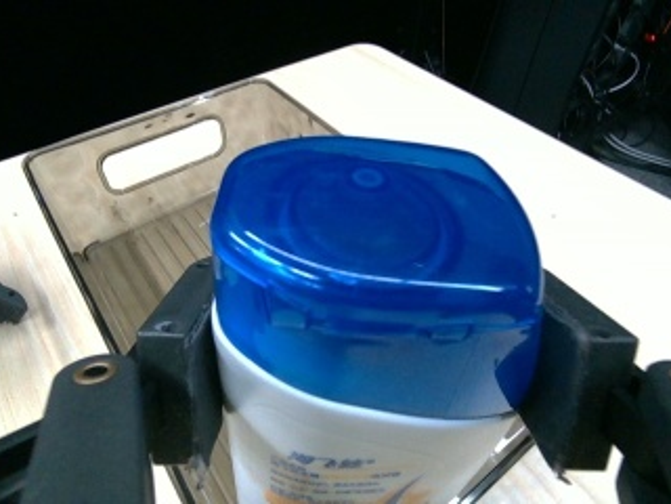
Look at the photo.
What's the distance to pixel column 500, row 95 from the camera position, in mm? Roughly 1272 millimeters
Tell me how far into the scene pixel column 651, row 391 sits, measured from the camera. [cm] Roughly 6.4 centimeters
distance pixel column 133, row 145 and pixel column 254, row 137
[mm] Roughly 88 millimeters
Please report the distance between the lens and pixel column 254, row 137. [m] Roughly 0.331 meters
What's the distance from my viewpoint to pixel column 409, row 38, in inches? Roughly 49.7 inches
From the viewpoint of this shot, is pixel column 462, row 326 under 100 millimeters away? Yes
